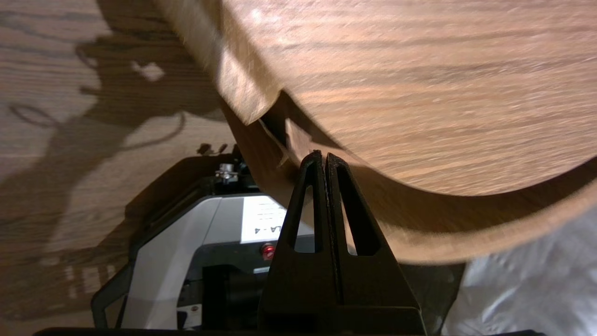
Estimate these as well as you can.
is the point at <527, 304> nearer to camera compared to the point at <13, 281>
Reply YES or NO.
Answer: YES
Is the point at <488, 42> in excess of 6 centimetres from the lens? Reply YES or NO.
Answer: YES
What depth does the camera see the point at <504, 64> at? Round it.
Answer: 16 centimetres
